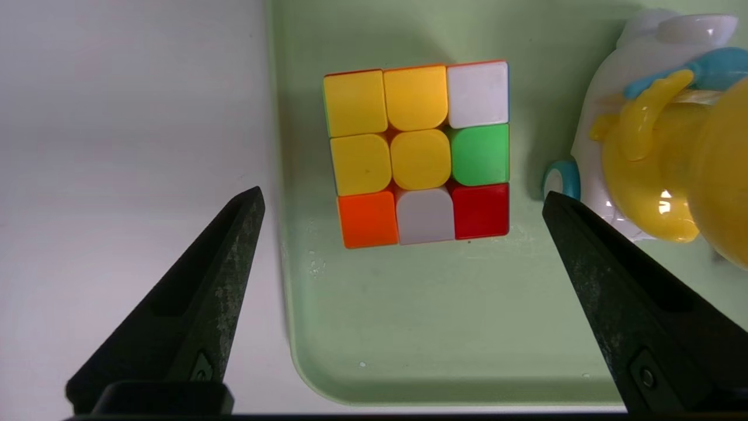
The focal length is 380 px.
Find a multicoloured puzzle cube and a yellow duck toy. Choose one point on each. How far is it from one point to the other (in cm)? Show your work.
Multicoloured puzzle cube: pixel (419, 117), depth ≈ 11.5 cm
Yellow duck toy: pixel (674, 142), depth ≈ 11.6 cm
Offset in the image plane ≈ 8.0 cm
Depth offset = 11.6 − 11.5 = 0.1 cm
Straight-line distance = √(offset in the image plane² + depth offset²) = √(8.0² + 0.1²) = 8.0 cm
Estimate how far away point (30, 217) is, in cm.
18.4
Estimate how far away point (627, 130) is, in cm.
12.5
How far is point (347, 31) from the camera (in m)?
0.160
